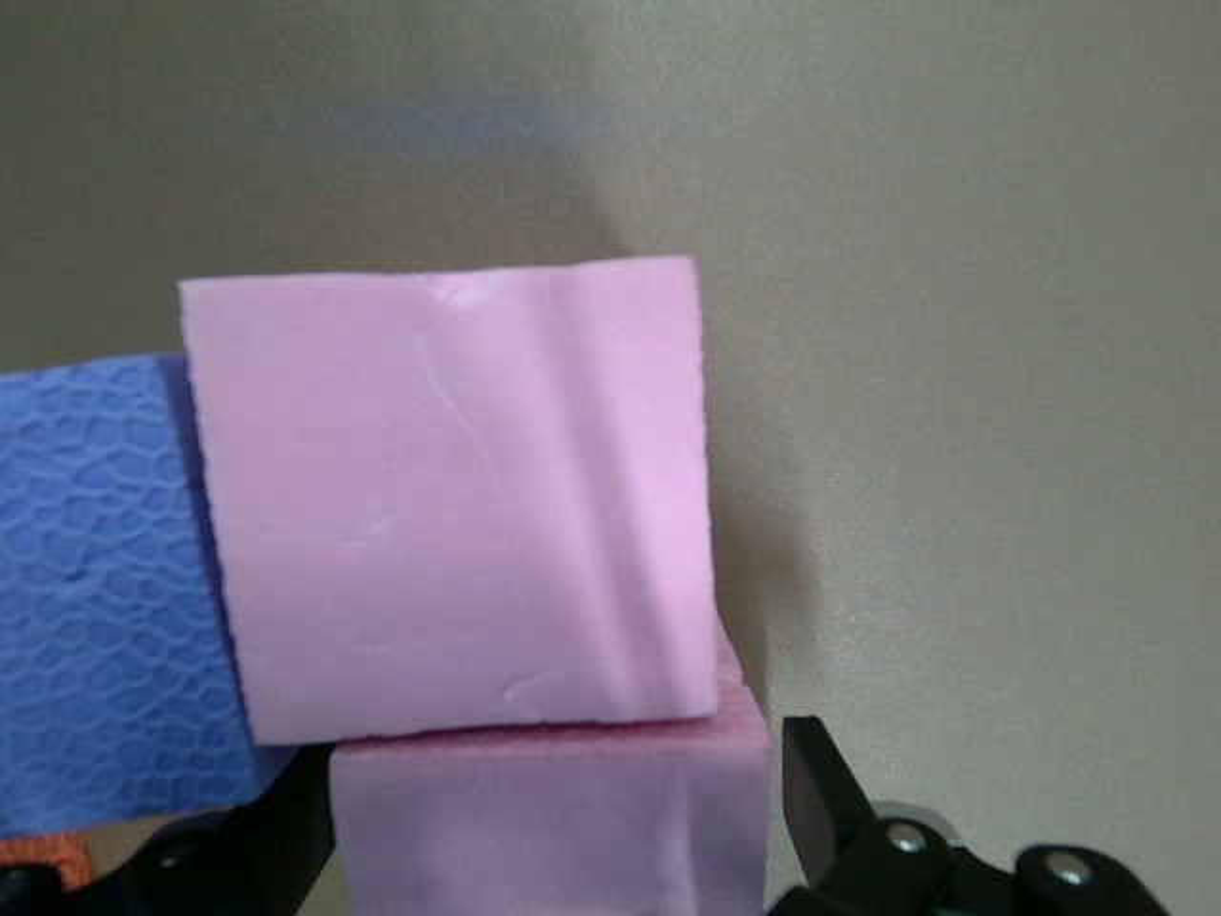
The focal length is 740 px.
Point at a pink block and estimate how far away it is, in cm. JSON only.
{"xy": [455, 458], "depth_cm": 8.9}
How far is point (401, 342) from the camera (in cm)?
8.7
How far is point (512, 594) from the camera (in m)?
0.09
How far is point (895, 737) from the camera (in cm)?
16.4
